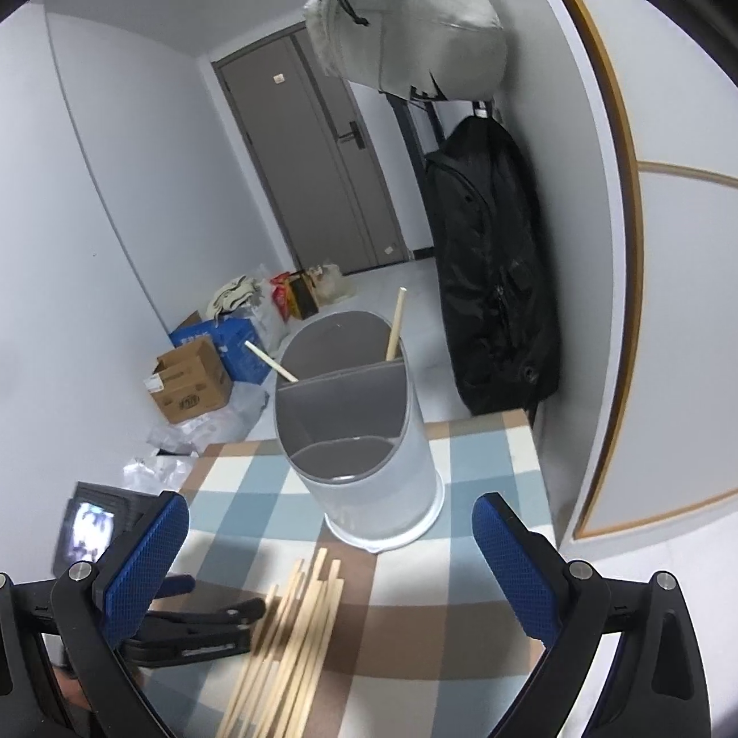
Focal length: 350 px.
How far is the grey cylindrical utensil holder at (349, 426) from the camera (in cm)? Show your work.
True span ≈ 20.0 cm
Opposite edges: (319, 319), (386, 549)
Span in the image = √((386 - 319)² + (549 - 319)²) = 240 px
Distance = focal length · true span / span in the image = 350 · 20.0 / 240 = 29.2 cm
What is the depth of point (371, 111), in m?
1.712
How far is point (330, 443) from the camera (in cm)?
25.3
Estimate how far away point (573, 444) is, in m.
0.412
